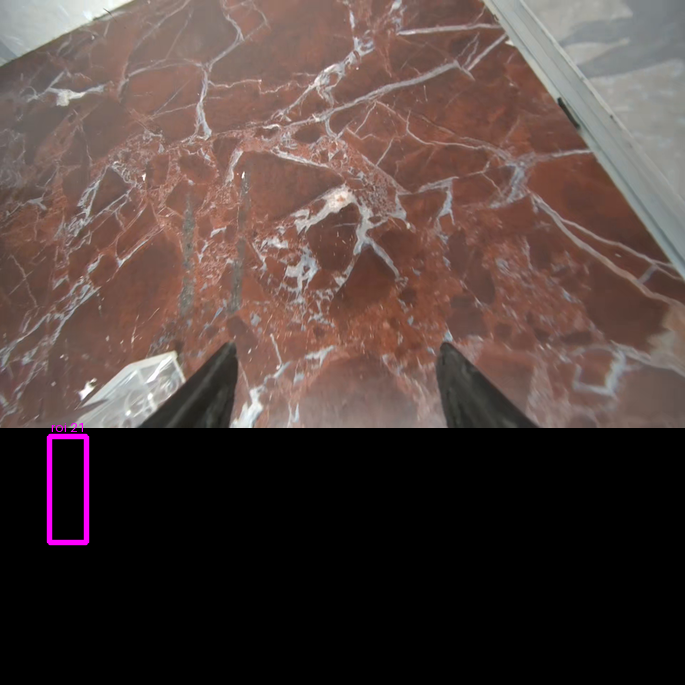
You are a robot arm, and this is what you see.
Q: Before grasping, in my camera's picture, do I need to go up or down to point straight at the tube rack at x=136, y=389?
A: Down.
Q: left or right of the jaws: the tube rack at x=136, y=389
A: It's left for the tube rack at x=136, y=389.
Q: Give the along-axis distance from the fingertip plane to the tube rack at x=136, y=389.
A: It's 2.7 centimetres.
